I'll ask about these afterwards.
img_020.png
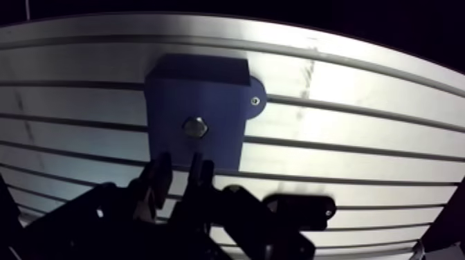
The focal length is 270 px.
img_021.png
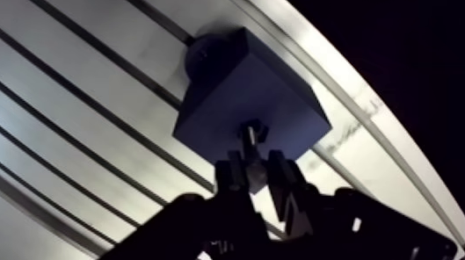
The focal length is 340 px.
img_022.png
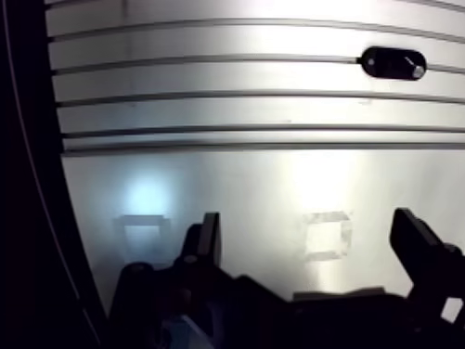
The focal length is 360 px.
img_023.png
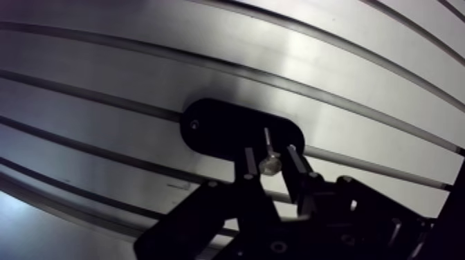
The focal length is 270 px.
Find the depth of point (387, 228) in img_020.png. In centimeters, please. 37.6
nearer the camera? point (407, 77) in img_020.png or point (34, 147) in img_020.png point (407, 77) in img_020.png
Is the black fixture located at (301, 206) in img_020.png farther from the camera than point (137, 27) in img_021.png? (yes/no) Yes
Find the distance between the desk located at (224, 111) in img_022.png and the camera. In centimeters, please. 49.5
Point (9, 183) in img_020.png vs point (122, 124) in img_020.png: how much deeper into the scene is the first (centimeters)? 6.7
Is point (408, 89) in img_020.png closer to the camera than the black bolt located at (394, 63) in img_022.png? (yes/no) Yes
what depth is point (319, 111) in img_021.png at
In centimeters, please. 22.0
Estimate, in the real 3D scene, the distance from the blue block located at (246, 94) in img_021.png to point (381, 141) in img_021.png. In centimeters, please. 17.6
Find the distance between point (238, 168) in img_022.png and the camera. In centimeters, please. 51.9
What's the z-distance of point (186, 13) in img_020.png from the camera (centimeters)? 21.9
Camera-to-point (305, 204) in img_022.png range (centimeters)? 54.7
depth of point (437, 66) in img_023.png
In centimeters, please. 20.6
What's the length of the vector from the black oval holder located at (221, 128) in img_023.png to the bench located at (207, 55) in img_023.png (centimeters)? 6.0
